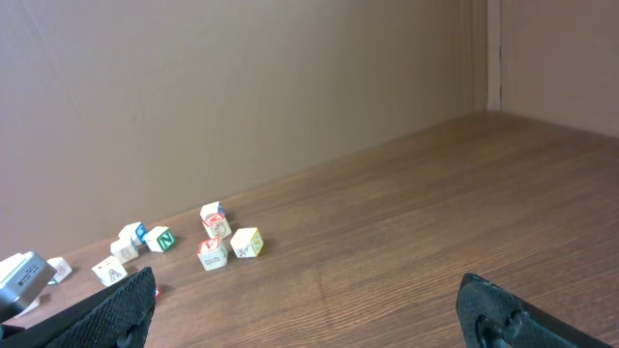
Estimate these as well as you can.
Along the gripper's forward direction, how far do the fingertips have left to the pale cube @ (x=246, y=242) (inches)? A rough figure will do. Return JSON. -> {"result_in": 11}
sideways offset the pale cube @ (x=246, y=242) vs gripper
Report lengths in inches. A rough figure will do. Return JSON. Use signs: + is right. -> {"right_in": -3}
